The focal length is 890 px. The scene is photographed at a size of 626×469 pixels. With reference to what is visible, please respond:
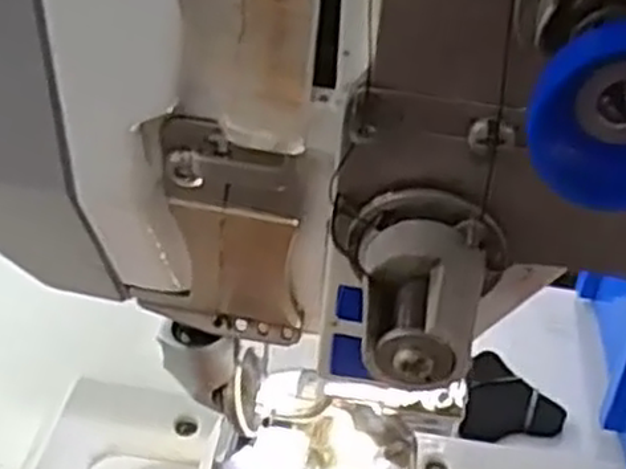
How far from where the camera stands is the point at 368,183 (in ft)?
0.54

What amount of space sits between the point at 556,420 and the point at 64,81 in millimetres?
453

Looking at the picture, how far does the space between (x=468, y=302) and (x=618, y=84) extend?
55mm

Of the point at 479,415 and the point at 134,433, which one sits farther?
the point at 479,415

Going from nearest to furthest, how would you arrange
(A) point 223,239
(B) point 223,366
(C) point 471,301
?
(C) point 471,301 < (A) point 223,239 < (B) point 223,366

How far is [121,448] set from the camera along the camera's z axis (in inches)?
19.08

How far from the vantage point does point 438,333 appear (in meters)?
0.15

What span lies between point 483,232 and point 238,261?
64 mm

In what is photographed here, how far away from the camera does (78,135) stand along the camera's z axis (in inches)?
6.79

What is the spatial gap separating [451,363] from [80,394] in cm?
39.2

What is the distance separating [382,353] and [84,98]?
2.89 inches

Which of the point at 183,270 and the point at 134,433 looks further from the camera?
the point at 134,433

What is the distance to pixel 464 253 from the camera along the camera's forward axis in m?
0.16

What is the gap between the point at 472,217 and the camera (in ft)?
0.53

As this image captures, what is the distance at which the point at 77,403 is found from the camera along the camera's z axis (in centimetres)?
50.1

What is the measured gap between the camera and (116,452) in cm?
48.2

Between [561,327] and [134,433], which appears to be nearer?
[134,433]

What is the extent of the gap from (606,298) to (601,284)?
0.039 ft

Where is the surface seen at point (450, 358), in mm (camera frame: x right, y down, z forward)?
(23, 21, 151)

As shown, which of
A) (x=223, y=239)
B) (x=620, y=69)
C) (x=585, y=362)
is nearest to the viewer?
(x=620, y=69)

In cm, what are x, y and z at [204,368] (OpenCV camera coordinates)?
(-3.2, 4.0, 26.4)

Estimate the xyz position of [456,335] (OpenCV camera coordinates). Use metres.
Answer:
(0.024, 0.017, 0.151)

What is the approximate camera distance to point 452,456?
1.623 feet
